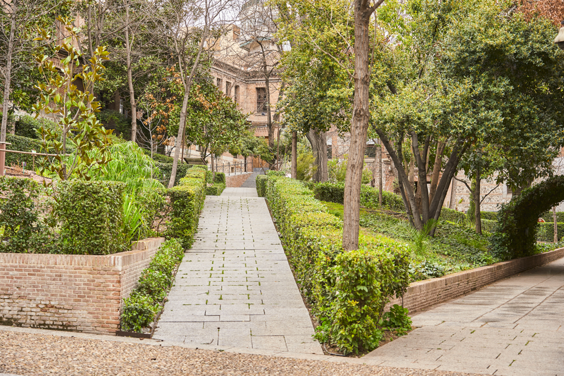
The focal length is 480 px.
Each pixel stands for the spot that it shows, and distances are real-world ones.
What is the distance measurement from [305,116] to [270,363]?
11.8 metres

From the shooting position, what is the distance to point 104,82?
2311cm

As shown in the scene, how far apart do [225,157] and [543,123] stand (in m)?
30.5

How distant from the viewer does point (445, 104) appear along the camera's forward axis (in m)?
11.8

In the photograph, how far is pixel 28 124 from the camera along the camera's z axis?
2070 centimetres

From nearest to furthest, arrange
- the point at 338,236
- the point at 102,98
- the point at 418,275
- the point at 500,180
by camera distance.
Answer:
the point at 338,236 → the point at 418,275 → the point at 500,180 → the point at 102,98

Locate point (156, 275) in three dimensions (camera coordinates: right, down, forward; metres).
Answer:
(-1.92, 1.33, 7.40)

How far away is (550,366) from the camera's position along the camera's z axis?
467cm

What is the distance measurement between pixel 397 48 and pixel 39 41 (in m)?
12.3

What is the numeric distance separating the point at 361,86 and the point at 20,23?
14.5 meters

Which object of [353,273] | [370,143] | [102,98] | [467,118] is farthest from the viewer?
[370,143]

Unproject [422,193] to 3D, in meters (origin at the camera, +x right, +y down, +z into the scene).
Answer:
(4.45, 0.18, 15.38)

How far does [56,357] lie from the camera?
487cm

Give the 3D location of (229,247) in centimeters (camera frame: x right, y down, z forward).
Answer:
(-121, 137, 1124)

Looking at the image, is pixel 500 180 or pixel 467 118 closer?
pixel 467 118

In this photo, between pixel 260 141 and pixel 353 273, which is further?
pixel 260 141

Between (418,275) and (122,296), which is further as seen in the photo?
(418,275)

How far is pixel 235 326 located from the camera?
21.1 feet

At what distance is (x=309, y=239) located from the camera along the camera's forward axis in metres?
7.36

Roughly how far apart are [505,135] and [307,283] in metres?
7.69

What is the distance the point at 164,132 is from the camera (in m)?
25.1

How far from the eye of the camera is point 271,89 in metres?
44.8

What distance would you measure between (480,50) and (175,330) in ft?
32.7
